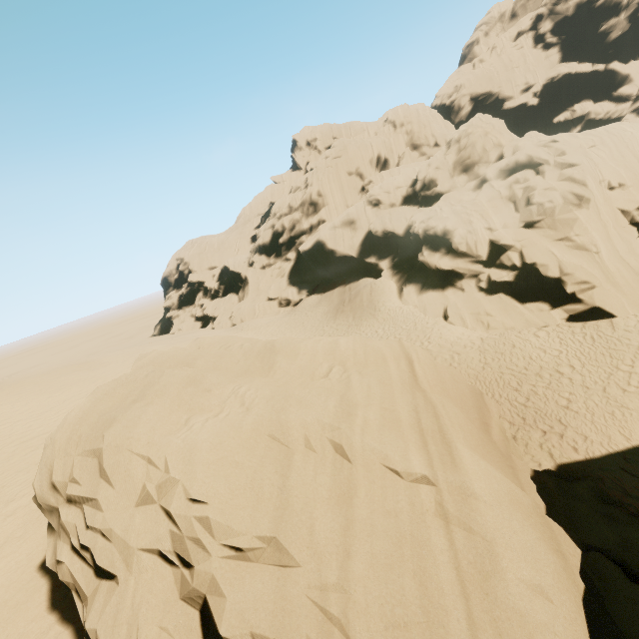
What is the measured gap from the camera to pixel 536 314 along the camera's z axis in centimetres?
1616

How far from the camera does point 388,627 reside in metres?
3.55

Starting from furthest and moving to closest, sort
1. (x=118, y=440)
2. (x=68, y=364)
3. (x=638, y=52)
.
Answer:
(x=638, y=52), (x=68, y=364), (x=118, y=440)

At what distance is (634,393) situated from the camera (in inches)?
416

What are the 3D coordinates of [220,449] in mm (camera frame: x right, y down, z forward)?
(-1510, 1980, 4855)

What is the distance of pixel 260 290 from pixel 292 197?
1348cm

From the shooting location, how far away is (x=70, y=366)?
77.3 feet

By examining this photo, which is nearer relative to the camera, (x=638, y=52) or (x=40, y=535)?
(x=40, y=535)

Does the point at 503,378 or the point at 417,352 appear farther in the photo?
the point at 503,378

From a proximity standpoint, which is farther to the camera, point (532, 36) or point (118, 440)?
point (532, 36)

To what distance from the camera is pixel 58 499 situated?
17.7ft

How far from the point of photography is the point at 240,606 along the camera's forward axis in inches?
148

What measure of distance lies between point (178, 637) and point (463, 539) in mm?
3894

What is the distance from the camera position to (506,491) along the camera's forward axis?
4.57m

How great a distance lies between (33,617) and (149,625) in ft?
14.6

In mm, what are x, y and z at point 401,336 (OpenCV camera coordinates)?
(5019, 1065, 19469)

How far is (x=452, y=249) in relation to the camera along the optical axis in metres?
22.0

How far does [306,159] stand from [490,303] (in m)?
46.3

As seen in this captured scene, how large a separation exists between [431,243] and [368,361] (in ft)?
62.0

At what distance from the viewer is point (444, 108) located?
61.9 meters

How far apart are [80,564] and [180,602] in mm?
2078

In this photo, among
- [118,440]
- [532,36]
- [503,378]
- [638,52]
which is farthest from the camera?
[532,36]

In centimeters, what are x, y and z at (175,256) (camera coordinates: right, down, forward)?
(-2829, -1243, 6266)
